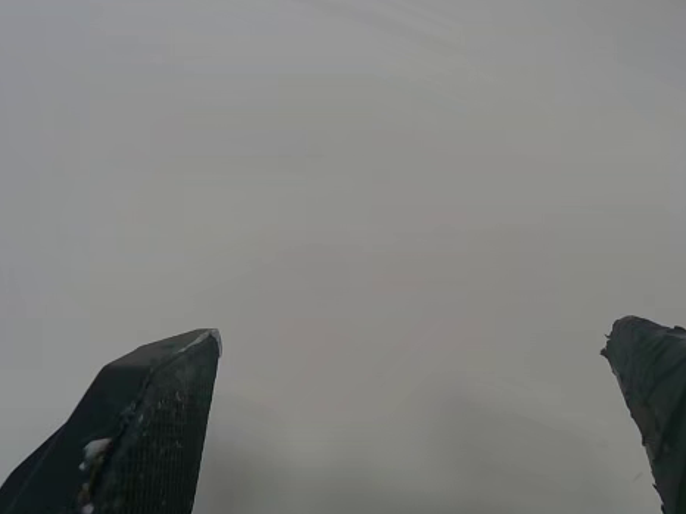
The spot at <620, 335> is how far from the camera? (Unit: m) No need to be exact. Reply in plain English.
From where the picture was taken, the spot at <620, 335> is about 0.10 metres away.
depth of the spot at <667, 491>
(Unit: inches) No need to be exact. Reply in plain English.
The distance from the camera to the spot at <667, 491> is 3 inches.
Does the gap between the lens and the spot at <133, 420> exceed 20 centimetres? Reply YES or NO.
NO
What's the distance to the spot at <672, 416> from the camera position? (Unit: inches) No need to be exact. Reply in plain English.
Relative to the camera, the spot at <672, 416> sits at a depth of 3 inches.
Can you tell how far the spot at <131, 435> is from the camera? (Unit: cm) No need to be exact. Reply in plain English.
Seen from the camera, the spot at <131, 435> lies at a depth of 7 centimetres.
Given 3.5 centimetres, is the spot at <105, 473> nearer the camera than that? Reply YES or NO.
NO
